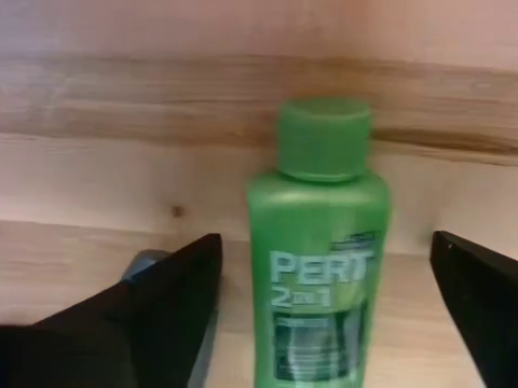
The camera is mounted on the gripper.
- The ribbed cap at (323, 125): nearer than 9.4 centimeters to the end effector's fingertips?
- yes
